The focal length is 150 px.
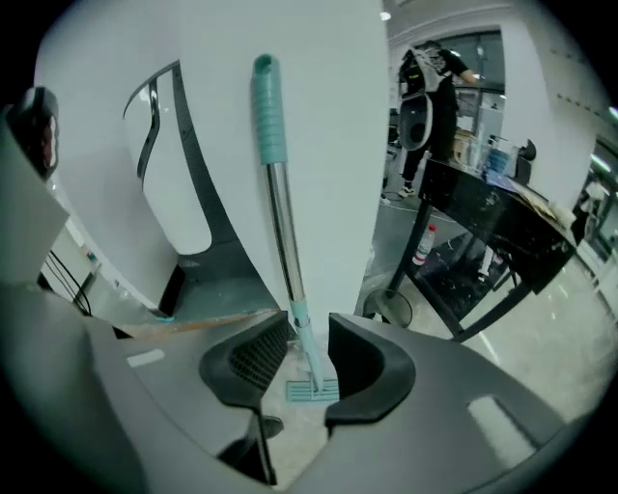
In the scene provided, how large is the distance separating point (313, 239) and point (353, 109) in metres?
0.135

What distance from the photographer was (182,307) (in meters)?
0.620

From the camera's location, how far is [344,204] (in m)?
0.149

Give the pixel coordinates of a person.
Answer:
[426, 87]

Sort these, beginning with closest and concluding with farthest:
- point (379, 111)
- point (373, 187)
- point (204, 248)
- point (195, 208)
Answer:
point (379, 111) < point (373, 187) < point (195, 208) < point (204, 248)

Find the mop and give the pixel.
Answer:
(280,211)

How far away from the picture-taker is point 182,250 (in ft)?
1.893

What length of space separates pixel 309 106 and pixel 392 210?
117.8cm

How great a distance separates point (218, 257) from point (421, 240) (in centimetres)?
89.9

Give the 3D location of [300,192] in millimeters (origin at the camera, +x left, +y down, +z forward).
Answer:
(7, -44, 130)

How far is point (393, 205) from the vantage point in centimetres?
110.8

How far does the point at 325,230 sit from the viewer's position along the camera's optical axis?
0.541 feet

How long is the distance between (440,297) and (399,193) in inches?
42.53

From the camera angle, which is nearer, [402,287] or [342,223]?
[342,223]

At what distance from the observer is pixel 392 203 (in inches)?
44.28

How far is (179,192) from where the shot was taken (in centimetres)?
42.2

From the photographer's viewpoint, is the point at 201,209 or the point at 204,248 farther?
the point at 204,248

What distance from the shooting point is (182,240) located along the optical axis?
21.44 inches

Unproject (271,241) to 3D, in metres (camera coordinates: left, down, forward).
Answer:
(0.040, 0.001, 0.156)
